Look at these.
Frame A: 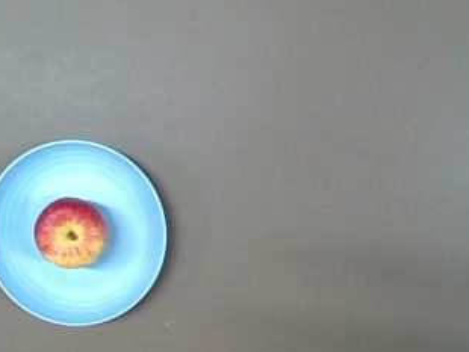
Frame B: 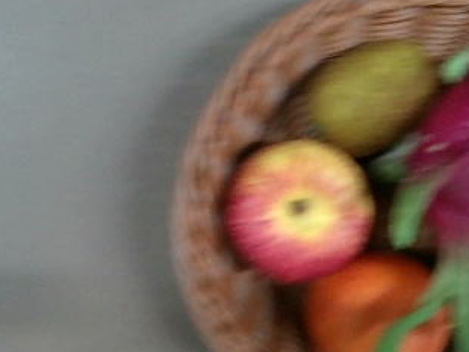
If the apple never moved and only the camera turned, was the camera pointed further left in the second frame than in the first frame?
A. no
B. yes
B. yes
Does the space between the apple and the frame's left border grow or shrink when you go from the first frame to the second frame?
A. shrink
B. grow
B. grow
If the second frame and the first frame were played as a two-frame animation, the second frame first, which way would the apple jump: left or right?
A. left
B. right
A. left
